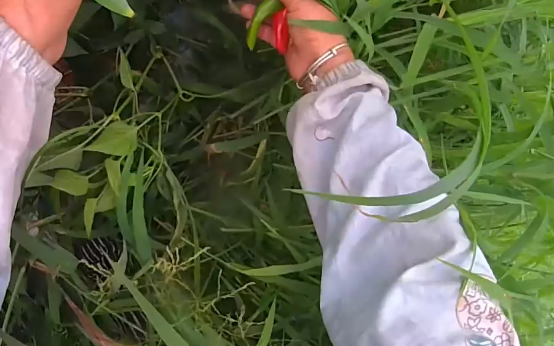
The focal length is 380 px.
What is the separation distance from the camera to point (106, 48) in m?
0.411

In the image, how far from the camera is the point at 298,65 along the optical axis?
0.336m

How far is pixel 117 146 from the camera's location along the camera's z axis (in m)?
0.324

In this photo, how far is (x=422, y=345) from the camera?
0.635 ft

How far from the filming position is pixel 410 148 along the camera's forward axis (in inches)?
11.31
